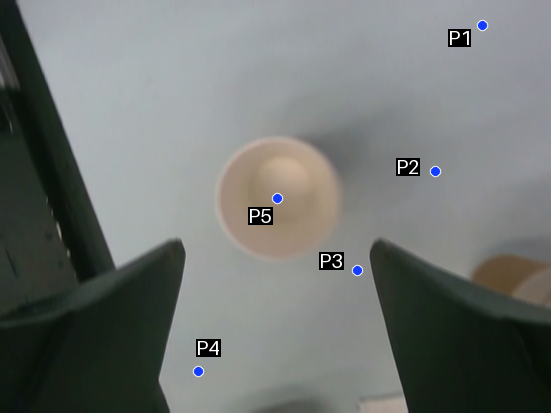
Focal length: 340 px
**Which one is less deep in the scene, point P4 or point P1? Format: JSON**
{"answer": "point P1"}

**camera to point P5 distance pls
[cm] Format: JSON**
{"answer_cm": 32.2}

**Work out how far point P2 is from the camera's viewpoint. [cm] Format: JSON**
{"answer_cm": 31.2}

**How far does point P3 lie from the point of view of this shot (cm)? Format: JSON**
{"answer_cm": 32.8}

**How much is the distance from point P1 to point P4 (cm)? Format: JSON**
{"answer_cm": 42.8}

